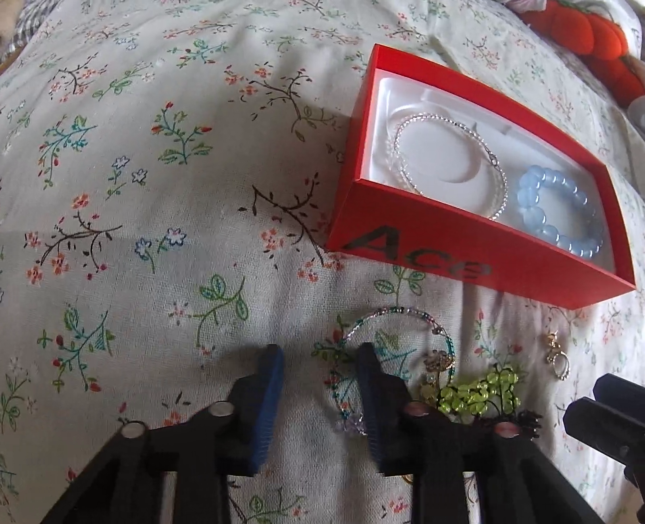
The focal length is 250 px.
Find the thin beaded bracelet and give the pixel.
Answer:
(403, 312)

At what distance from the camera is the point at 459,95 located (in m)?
0.128

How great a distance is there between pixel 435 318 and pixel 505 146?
0.104 meters

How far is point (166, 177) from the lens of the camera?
0.124 metres

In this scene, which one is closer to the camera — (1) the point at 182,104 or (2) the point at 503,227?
(2) the point at 503,227

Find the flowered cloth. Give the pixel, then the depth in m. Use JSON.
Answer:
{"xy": [161, 242], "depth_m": 0.114}

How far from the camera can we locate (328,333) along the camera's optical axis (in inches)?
4.88

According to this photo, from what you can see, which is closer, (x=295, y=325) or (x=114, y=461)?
(x=114, y=461)

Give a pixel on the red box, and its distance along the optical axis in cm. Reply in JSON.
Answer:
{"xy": [403, 226], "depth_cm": 10.4}

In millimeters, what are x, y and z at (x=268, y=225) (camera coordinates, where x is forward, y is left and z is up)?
(129, 24, 20)

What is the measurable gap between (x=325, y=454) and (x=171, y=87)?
217 millimetres

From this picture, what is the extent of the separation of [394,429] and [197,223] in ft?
0.360

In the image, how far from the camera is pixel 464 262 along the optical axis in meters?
0.122

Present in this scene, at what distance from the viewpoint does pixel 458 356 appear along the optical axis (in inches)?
5.23

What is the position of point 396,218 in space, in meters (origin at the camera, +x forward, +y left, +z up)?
(0.100, -0.025, 0.018)

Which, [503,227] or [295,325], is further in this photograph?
[295,325]

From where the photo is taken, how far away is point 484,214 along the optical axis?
0.380ft

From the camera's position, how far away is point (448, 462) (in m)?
0.055

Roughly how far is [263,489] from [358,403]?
5.6 cm

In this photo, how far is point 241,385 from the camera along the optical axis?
0.090 meters
